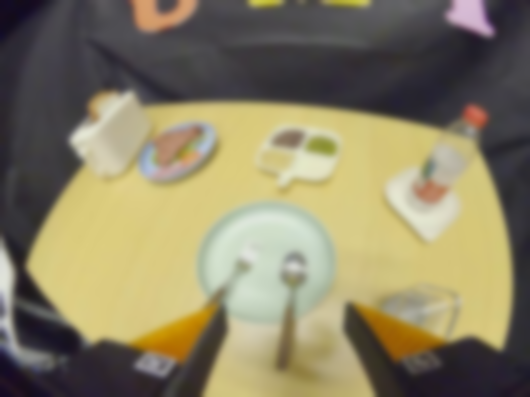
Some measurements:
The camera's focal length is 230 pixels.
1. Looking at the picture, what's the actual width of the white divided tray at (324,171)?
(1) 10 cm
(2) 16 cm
2
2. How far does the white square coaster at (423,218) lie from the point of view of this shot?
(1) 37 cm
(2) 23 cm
1
